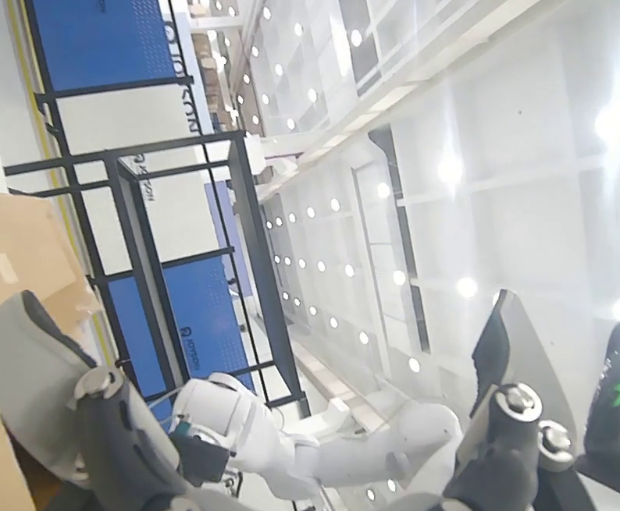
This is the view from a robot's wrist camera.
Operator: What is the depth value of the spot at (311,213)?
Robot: It's 6.62 meters away.
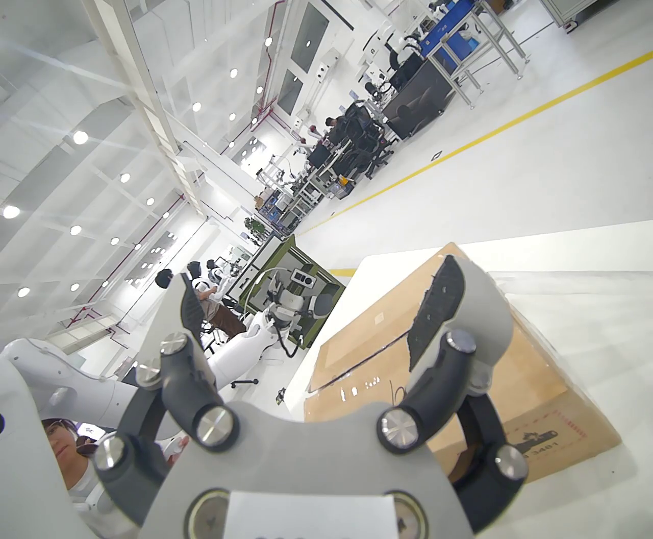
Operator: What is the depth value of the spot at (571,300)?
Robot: It's 0.32 meters away.
